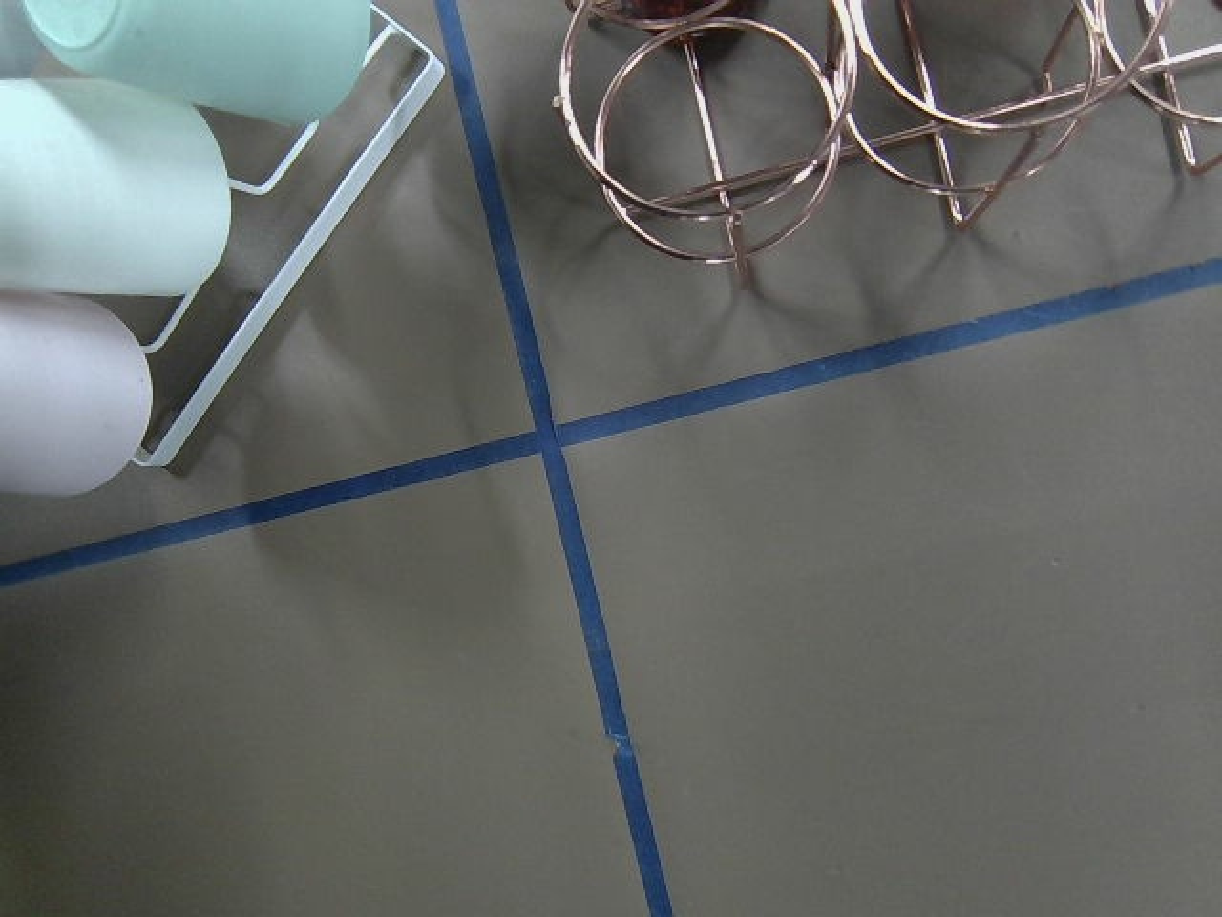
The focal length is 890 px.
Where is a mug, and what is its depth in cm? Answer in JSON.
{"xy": [260, 58], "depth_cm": 28.3}
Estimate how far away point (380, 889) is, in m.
0.405
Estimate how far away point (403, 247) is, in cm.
40.0
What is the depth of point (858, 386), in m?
0.367
